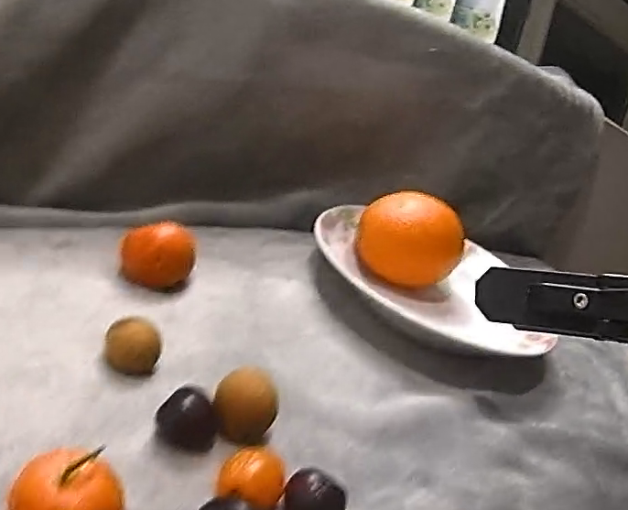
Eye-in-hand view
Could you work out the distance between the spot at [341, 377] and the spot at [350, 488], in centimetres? 7.3
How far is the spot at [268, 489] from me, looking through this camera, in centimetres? 18.3
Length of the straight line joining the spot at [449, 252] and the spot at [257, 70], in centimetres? 17.0
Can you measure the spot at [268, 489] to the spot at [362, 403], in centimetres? 9.2
